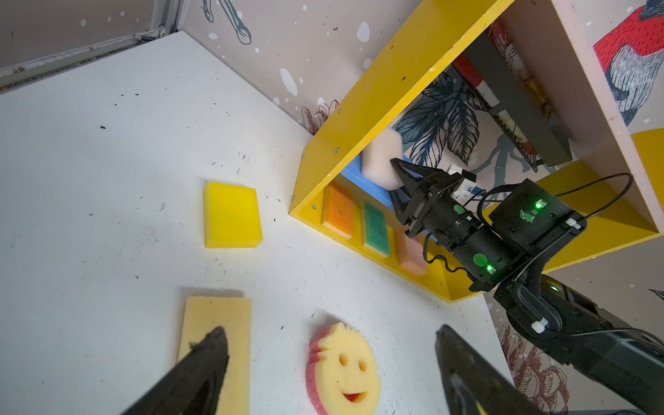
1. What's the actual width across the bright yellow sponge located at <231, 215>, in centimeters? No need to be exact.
7cm
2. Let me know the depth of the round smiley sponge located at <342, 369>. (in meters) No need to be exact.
0.30m, roughly.
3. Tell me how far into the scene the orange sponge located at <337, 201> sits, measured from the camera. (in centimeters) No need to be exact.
49cm from the camera.
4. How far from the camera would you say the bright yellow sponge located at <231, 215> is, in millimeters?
It's roughly 325mm from the lens.
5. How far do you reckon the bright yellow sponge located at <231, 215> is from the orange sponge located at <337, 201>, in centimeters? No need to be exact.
22cm or so.
